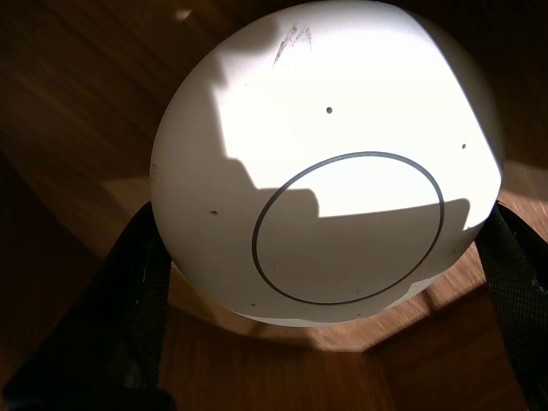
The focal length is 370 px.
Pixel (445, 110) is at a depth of 7.5 cm.
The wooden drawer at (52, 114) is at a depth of 13.3 cm.
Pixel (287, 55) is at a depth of 7.0 cm.
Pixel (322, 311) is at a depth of 9.9 cm.
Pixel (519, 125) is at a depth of 15.3 cm.
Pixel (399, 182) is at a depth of 8.0 cm.
